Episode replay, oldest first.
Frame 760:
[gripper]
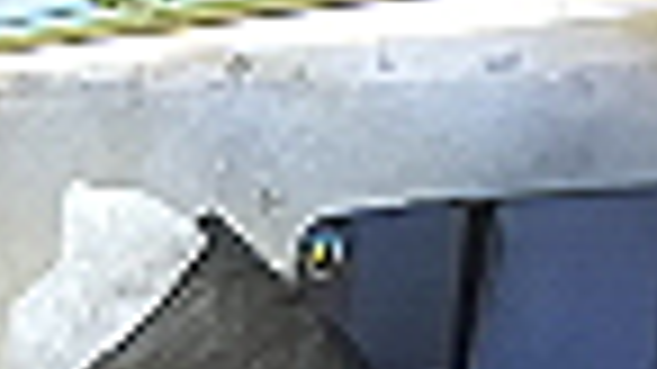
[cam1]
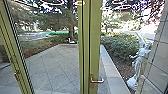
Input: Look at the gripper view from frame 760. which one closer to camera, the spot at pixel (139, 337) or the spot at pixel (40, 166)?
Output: The spot at pixel (139, 337).
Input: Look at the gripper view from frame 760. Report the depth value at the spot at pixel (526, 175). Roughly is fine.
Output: 109 cm.
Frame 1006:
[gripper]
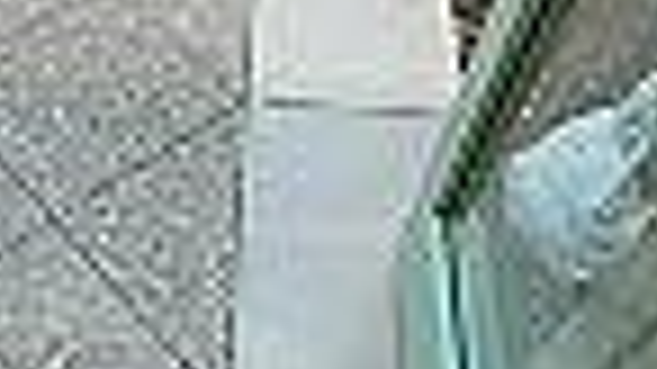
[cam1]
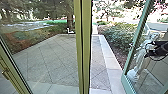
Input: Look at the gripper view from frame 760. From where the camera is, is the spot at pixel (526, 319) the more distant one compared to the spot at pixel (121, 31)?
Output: Nope.
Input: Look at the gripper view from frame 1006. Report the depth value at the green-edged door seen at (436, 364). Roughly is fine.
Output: 97 cm.
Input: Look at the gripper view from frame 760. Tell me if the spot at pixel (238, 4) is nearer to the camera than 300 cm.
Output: Yep.
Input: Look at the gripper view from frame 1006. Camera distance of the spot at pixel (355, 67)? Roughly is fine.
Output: 160 cm.
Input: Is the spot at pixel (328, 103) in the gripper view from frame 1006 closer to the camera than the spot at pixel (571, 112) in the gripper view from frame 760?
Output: Nope.
